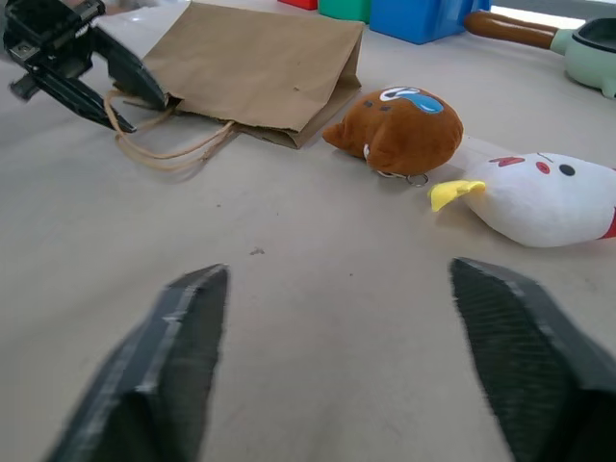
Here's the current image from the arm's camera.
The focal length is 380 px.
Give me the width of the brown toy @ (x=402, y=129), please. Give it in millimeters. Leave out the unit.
78

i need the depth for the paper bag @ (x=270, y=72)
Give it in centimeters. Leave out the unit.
35.7

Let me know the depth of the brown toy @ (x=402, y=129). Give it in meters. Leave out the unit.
0.252

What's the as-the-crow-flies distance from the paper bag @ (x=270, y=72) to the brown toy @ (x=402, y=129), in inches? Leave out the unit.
6.5

